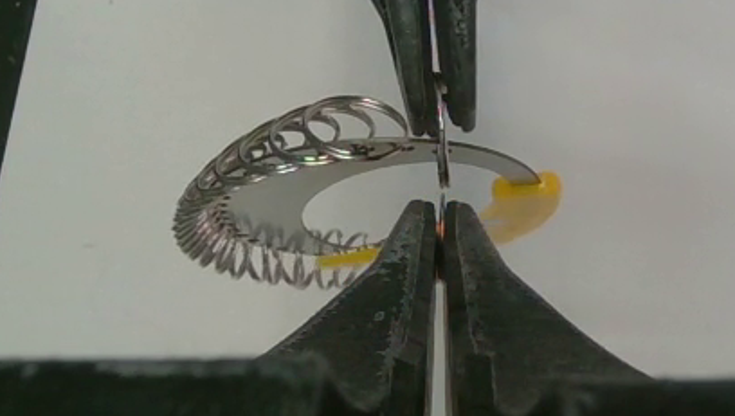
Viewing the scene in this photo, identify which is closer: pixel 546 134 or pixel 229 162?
pixel 229 162

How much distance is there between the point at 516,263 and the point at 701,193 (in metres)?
0.172

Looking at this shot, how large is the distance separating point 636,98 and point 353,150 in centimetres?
40.7

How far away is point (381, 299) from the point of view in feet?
0.324

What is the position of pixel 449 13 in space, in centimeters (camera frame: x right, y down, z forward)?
(1.5, -3.6, 13.9)

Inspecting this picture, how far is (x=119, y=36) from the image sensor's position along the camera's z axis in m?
0.381

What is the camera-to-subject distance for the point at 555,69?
493 mm

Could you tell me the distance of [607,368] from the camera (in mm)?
78

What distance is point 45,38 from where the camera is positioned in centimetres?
36.7

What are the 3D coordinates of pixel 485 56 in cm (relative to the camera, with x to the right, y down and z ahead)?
(7.4, -9.4, 47.1)

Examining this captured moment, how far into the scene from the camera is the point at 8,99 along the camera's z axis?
363mm

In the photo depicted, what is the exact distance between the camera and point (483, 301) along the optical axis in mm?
97

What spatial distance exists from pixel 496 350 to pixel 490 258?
0.116 ft

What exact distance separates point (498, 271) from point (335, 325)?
2.9cm

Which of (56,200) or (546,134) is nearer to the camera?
(56,200)

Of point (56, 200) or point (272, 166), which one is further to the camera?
point (56, 200)

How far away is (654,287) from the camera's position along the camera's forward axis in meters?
0.493
